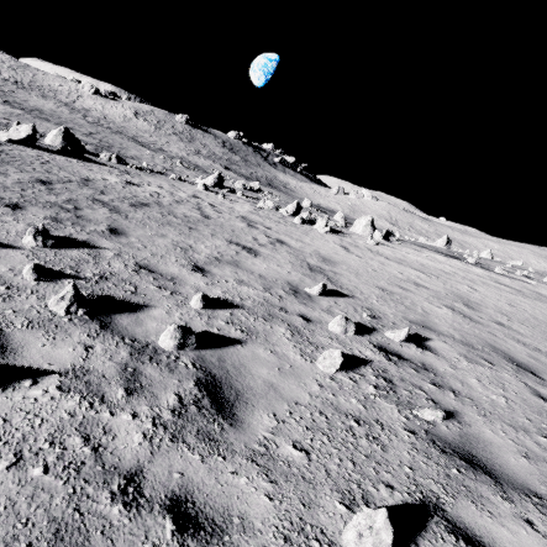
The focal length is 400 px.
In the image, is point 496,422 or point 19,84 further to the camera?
point 19,84

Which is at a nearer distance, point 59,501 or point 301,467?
point 59,501

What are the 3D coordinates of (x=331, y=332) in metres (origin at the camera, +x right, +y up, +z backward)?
(0.90, -0.90, -6.06)

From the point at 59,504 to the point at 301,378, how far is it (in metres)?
2.61

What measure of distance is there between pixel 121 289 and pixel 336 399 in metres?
3.24

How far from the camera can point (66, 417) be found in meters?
2.98

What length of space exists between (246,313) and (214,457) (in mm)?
3036

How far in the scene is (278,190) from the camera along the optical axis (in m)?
70.8

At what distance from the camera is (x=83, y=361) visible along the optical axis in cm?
371

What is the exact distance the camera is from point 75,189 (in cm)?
1211

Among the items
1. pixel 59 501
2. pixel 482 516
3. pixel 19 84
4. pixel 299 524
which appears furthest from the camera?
pixel 19 84

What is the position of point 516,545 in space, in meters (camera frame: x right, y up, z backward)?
(1.80, -2.00, -2.91)

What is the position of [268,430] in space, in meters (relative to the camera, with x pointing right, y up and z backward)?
(-0.03, -1.33, -3.45)

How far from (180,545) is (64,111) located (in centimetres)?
7260

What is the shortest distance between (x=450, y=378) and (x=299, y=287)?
3395 millimetres

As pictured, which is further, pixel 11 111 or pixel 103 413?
pixel 11 111

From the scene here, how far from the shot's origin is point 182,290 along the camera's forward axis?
613 cm

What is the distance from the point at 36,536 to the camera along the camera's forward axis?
84.5 inches

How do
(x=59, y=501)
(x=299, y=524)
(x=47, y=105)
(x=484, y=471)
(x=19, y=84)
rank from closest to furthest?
(x=59, y=501) → (x=299, y=524) → (x=484, y=471) → (x=47, y=105) → (x=19, y=84)

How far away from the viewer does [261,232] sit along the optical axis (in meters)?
13.5

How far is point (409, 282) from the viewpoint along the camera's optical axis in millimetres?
11581

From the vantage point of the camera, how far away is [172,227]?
10.5 metres

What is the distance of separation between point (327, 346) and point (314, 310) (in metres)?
1.40
